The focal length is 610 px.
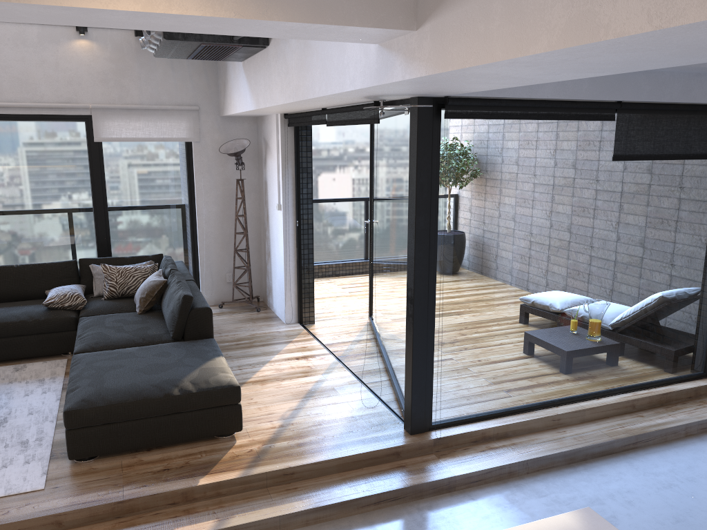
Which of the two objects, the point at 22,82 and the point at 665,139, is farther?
the point at 22,82

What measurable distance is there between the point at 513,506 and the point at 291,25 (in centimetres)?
277

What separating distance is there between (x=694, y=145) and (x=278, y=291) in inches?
154

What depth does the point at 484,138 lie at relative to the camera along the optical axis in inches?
144

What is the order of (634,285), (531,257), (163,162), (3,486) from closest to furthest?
1. (3,486)
2. (531,257)
3. (634,285)
4. (163,162)

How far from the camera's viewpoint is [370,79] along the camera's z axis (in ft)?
9.05

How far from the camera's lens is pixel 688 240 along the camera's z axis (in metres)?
4.44

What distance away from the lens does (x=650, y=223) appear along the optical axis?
4277mm

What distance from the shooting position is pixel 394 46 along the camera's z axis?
8.22 feet

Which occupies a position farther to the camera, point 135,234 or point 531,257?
point 135,234

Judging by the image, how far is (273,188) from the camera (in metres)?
6.19

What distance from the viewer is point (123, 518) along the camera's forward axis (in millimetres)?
3169

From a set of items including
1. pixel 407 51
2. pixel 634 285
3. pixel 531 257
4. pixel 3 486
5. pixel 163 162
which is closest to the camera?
pixel 407 51

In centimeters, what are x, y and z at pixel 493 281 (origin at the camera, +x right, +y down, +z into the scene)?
(89, 4, 389)

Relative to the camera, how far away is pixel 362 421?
13.2ft

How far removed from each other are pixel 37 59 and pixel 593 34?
5744mm

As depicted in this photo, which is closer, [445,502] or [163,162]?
[445,502]

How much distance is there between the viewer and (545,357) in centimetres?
418

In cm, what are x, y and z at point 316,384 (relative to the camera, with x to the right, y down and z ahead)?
(-28, 83, 465)

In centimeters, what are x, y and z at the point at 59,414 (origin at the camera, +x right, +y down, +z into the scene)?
(-199, 95, 414)

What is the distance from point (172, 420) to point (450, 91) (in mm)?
2437

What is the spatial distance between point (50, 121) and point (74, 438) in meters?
3.76

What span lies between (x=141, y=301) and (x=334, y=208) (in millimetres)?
3664
